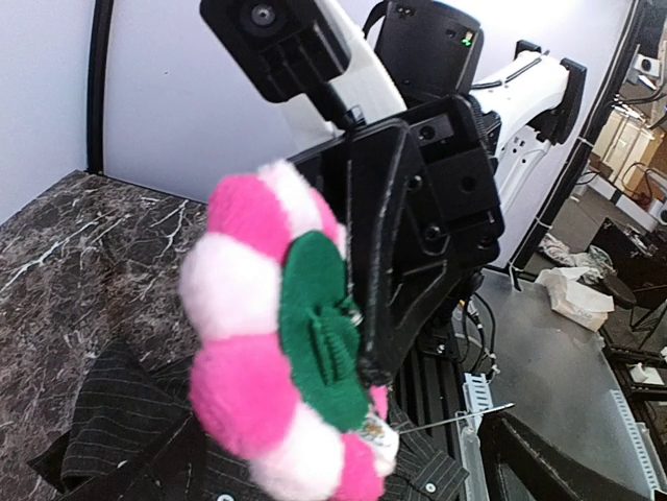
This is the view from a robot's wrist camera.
Measure the gap from the fingertips to the thin metal pin located at 460,419. In millimetres, please.
Answer:
I'd put it at 413mm.
Need to align with the green disc located at 318,324: what's my horizontal and vertical correction? In millimetres, please.
Answer:
Roughly 4mm left and 51mm up.
